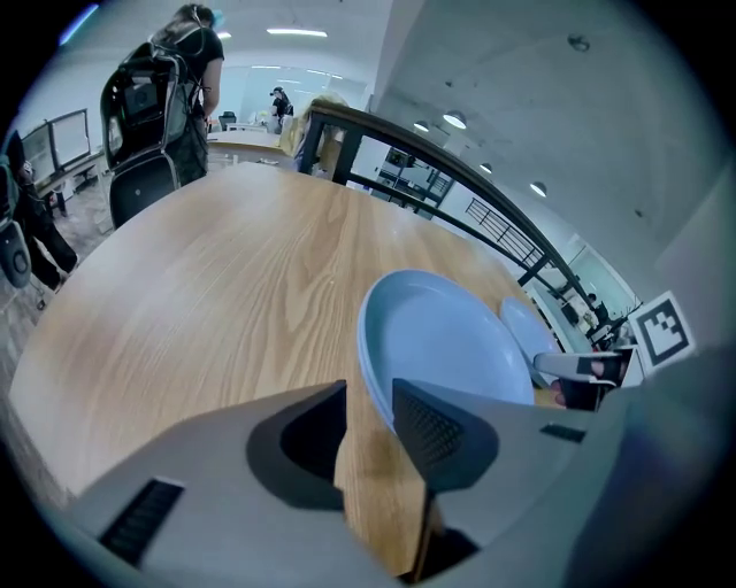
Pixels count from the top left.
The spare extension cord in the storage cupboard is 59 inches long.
**Question:** What's the straight distance from the larger plate at <449, 345> over to the spot at <288, 311> (millimetres)?
**Answer:** Around 180 mm, point to point.

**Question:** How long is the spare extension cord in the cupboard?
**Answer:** 59 inches

**Question:** So how far away from us is the spot at <385, 427> in this picture (millimetres)?
**Answer:** About 127 mm from the camera.

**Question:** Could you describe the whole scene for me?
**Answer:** A fisheye view looks past a gripper's grey and black jaws at a round-edged wooden table holding pale blue dishes. Behind it is a bright indoor space with white walls, ceiling lights and a black railing or frame. A person wearing a large backpack-like rig stands at the upper left, and other people are farther off.

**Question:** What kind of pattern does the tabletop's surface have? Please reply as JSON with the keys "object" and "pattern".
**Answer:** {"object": "tabletop", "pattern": "wood grain"}

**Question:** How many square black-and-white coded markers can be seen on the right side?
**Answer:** Just one

**Question:** which is deeper the spot at <304, 264> or the larger plate at <449, 345>
**Answer:** That's the spot at <304, 264>.

